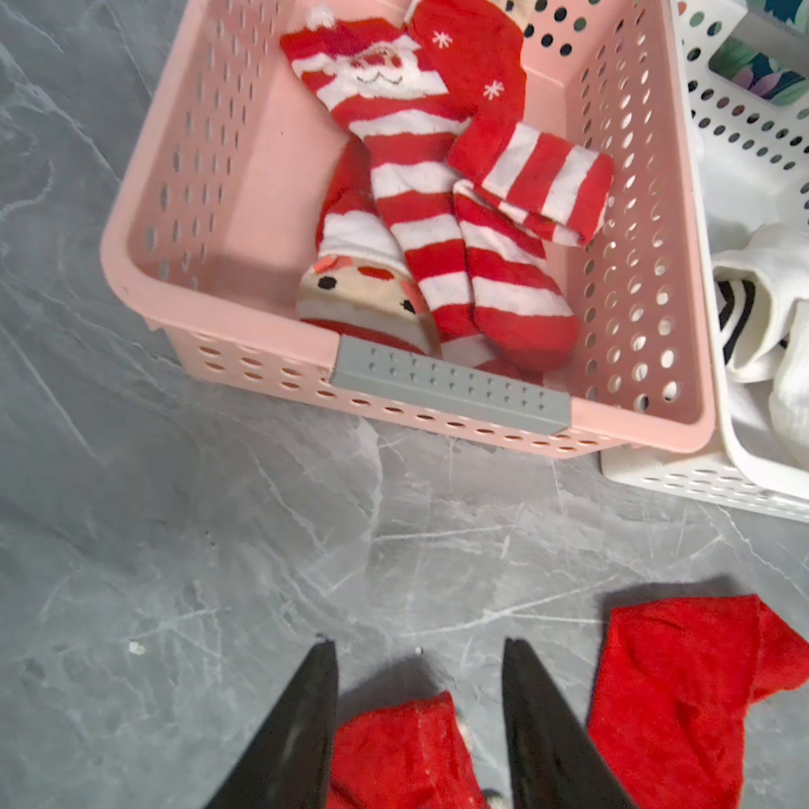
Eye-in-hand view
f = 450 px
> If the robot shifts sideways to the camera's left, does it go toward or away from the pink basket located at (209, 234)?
toward
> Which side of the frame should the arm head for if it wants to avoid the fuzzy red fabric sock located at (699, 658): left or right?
left
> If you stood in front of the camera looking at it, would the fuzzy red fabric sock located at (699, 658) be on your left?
yes
